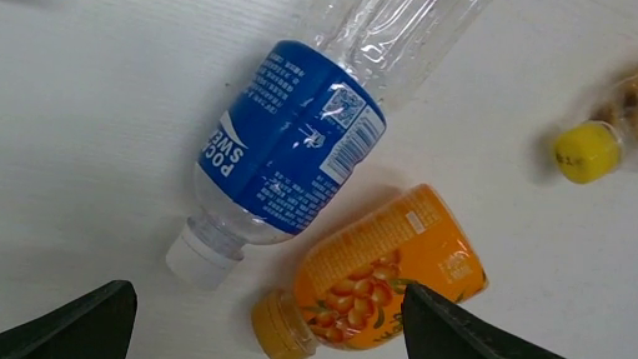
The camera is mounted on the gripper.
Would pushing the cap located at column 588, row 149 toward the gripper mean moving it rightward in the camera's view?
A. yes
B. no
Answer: B.
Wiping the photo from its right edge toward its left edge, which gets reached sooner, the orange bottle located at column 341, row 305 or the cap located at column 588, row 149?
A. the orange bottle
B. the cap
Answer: B.
